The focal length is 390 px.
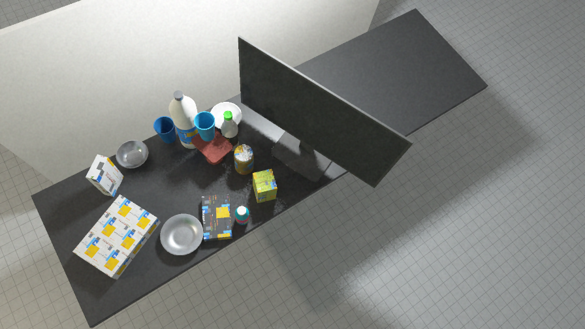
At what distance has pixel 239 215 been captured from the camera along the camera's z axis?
1325 millimetres

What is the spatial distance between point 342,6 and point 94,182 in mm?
1402

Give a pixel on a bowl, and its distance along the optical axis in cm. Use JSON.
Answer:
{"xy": [181, 234], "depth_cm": 136.8}

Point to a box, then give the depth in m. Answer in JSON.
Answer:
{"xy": [104, 175], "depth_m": 1.288}

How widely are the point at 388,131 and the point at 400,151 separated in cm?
8.4

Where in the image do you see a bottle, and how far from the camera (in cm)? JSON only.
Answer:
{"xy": [230, 129], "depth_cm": 136.9}

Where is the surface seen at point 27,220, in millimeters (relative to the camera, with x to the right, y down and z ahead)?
(-1326, 279, 1958)

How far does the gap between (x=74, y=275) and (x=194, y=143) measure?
1.905ft

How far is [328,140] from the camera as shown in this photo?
133.8 cm

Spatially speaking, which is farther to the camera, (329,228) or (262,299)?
(329,228)

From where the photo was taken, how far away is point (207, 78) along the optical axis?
180.3cm

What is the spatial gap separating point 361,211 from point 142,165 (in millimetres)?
1188

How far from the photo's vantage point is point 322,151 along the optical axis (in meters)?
1.428

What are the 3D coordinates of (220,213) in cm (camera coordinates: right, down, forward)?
(-25.4, 17.3, 137.8)

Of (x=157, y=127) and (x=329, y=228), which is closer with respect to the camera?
(x=157, y=127)

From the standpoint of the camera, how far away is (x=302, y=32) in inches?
76.41

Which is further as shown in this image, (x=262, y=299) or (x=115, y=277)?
(x=262, y=299)

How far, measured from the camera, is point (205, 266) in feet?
6.411

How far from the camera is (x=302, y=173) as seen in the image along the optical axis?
1496 millimetres

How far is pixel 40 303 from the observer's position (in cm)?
182.0
